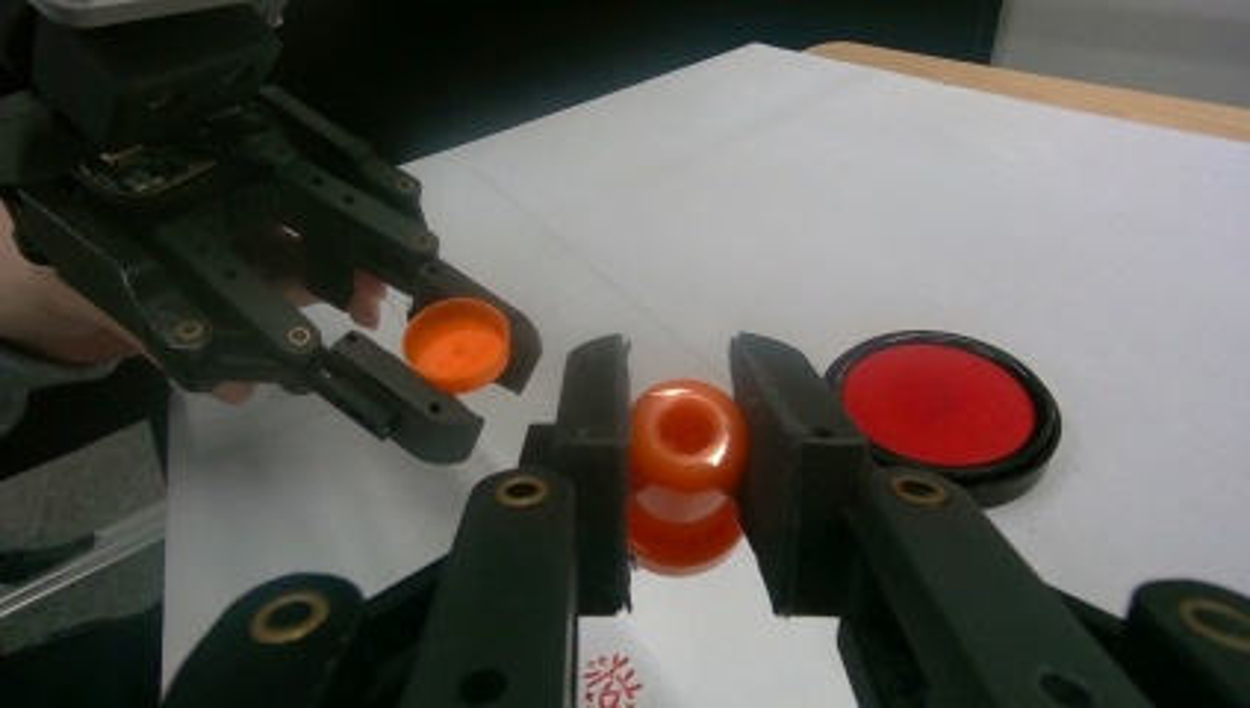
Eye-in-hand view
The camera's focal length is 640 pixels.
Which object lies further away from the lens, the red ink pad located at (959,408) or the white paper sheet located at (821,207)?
white paper sheet
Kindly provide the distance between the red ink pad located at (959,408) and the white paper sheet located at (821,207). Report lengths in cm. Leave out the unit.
16.1
